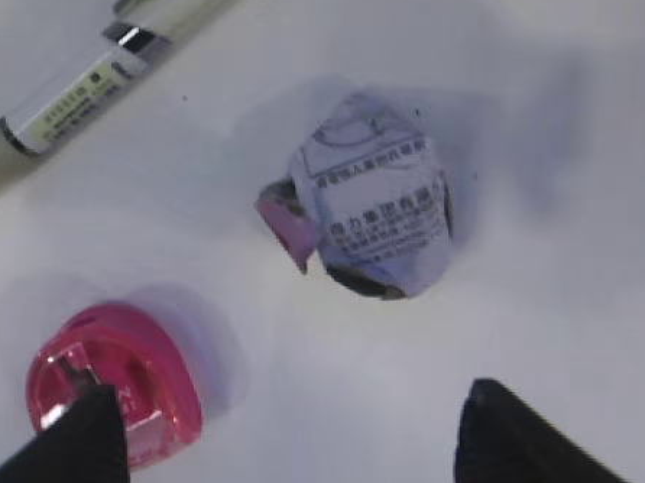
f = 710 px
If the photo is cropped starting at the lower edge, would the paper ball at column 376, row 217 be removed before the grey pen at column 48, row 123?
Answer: yes
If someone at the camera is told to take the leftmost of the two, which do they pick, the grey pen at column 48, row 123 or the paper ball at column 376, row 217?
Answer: the grey pen
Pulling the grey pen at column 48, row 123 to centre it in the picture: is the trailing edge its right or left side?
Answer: left
